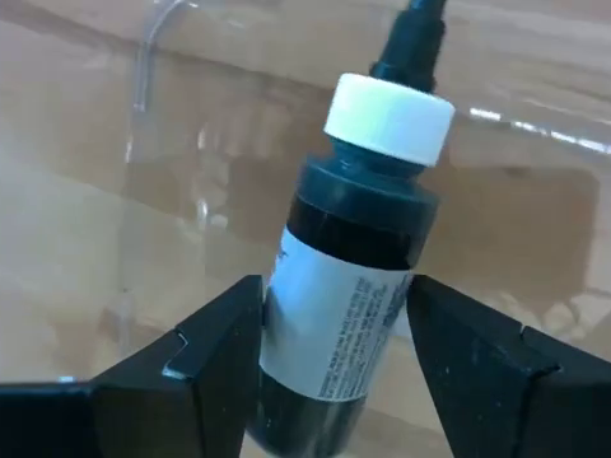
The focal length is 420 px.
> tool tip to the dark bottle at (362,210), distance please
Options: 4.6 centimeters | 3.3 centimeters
3.3 centimeters
